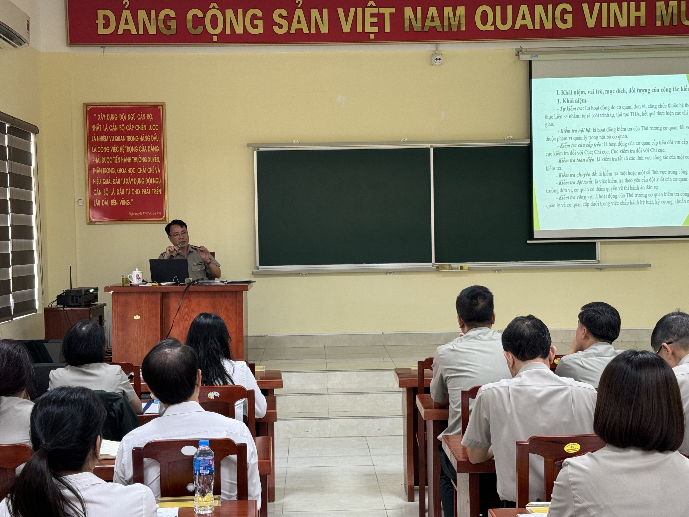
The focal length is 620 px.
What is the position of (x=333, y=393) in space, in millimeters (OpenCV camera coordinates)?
(-94, 1124, 5195)

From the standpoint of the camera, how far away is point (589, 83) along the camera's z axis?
6.47 metres

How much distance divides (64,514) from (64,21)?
6.27m

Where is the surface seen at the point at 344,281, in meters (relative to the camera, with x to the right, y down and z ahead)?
(0.00, 0.25, 6.59)

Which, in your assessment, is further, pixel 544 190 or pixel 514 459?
pixel 544 190

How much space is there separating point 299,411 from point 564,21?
4780 millimetres

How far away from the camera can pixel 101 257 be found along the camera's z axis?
6.48 m

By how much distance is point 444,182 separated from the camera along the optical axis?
6570mm

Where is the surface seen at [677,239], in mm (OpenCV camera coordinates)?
(3518, -199, 6566)

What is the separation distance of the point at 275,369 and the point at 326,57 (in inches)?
137

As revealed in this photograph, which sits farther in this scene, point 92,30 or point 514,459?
point 92,30

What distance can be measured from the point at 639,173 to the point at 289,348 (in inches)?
161

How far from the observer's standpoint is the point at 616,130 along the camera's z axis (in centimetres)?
646

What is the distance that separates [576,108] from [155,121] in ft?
14.3

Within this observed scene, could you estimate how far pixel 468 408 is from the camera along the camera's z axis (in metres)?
2.34

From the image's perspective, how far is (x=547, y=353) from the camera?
88.5 inches

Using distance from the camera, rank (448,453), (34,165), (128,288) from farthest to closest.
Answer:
(34,165), (128,288), (448,453)

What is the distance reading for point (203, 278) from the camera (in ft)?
19.3

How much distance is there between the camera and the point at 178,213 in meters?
6.51

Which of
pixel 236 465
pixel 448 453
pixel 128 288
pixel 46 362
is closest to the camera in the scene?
pixel 236 465

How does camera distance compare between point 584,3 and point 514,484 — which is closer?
point 514,484

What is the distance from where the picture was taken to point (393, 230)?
6.58 m

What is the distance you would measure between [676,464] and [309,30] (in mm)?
5895
